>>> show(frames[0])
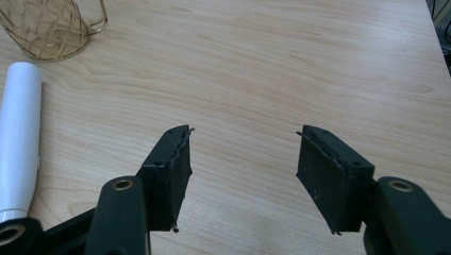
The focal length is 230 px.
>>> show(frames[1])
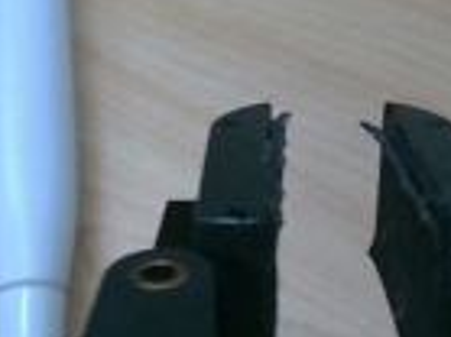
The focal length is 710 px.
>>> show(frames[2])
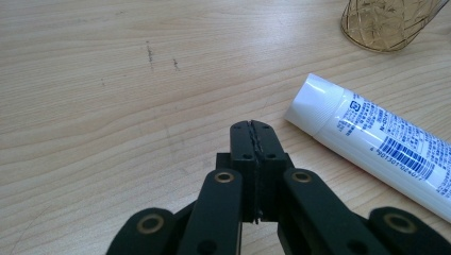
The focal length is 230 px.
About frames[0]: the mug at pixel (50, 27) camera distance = 23 cm
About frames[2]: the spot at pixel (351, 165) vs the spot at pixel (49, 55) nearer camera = The spot at pixel (351, 165)
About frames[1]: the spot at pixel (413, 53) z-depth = 19 cm
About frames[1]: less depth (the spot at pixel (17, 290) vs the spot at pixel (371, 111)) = The spot at pixel (17, 290)
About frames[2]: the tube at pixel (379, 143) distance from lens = 14 cm
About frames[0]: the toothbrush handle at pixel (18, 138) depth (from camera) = 17 cm
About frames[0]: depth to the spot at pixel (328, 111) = 21 cm
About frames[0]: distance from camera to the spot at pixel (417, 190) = 6 cm
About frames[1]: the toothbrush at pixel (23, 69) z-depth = 17 cm
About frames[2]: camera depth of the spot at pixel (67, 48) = 21 cm
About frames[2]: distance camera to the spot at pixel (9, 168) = 15 cm
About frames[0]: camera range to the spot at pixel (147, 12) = 32 cm
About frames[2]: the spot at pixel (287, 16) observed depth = 25 cm
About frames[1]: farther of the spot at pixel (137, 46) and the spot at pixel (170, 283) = The spot at pixel (137, 46)
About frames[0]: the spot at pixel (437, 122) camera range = 20 cm
